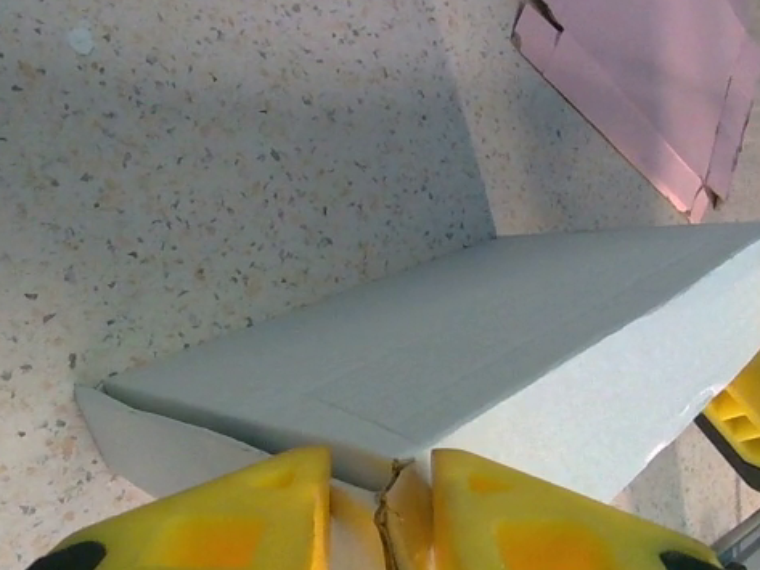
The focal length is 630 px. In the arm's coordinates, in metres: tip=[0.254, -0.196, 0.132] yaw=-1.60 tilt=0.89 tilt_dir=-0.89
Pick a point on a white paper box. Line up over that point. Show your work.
White paper box: at (532, 336)
Where the gripper would land: (379, 484)
Error right in the picture ~ 0.057 m
Error up in the picture ~ 0.019 m
Picture right, in the arm's axes = (cos(yaw), sin(yaw)) = (cos(-1.60), sin(-1.60)) = (-0.029, -1.000)
Picture up, in the arm's axes = (-sin(yaw), cos(yaw)) = (1.000, -0.029)
Move = error right * picture right + error up * picture up = 0.057 * (-0.029, -1.000) + 0.019 * (1.000, -0.029) = (0.017, -0.058) m
Target = tip + move = (0.254, -0.196) + (0.017, -0.058) = (0.271, -0.254) m
Distance to move = sqrt(0.017**2 + (-0.058)**2) = 0.060 m
Lined up before the move (within 0.02 m)? 0.060 >= 0.02, so no
